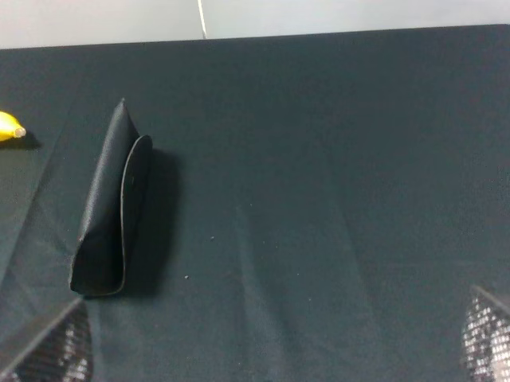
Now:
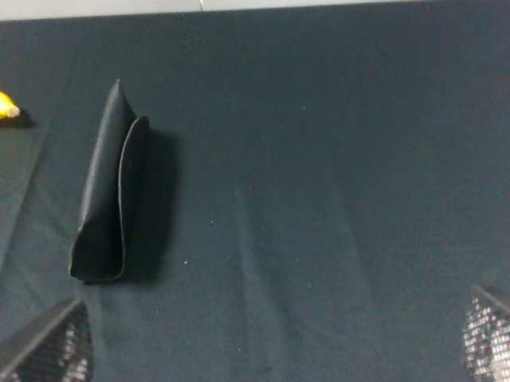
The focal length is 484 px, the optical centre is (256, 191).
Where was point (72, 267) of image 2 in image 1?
[73, 280]
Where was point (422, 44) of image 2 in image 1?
[419, 68]
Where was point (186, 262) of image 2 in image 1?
[186, 276]
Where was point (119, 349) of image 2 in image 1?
[118, 364]
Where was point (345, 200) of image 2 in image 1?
[345, 216]
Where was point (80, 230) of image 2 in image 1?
[81, 240]
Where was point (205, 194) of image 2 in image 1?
[206, 210]
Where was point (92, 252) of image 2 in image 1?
[92, 265]
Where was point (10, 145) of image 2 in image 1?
[15, 164]
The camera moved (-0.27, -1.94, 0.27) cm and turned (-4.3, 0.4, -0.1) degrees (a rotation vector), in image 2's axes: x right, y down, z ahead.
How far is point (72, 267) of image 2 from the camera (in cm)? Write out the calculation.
Match in image 1: (73, 280)
Lens distortion: small
With the camera's turn undone = (73, 280) rotated by (4.3, -0.4, 0.1) degrees = (71, 243)
Disparity in y = 243 - 267 = -24 px
Pixels from centre = 243 - 191 = 52 px
Depth = (focal length * move down - pixels from centre * move ahead) / disparity = (484 * (-1.94) - 52 * 0.27) / (-24) = (-938.96 - 14.04) / (-24) = -953 / (-24) = 39.7 cm
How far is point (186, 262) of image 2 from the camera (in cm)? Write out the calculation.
Match in image 1: (186, 276)
Lens distortion: small
With the camera's turn undone = (186, 276) rotated by (4.3, -0.4, 0.1) degrees = (183, 239)
Disparity in y = 239 - 262 = -23 px
Pixels from centre = 239 - 191 = 48 px
Depth = (focal length * move down - pixels from centre * move ahead) / disparity = (484 * (-1.94) - 48 * 0.27) / (-23) = (-938.96 - 12.96) / (-23) = -951.92 / (-23) = 41.4 cm
